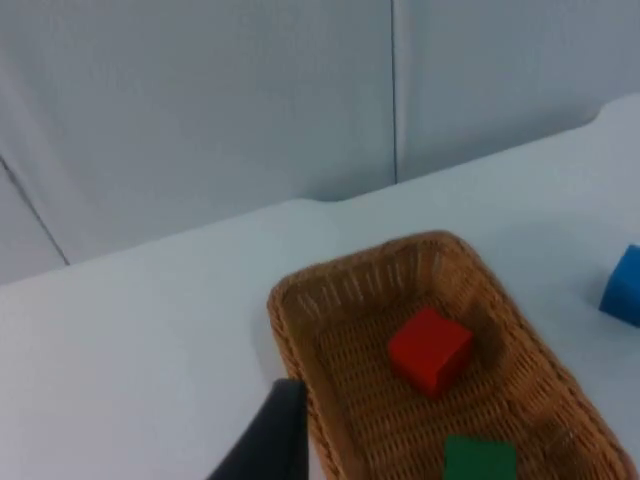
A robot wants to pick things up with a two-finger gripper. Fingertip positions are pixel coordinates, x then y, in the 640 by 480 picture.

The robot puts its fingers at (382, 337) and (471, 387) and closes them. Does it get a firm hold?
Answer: Yes

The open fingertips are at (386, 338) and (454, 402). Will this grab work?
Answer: Yes

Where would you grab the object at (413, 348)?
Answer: [[384, 371], [477, 348]]

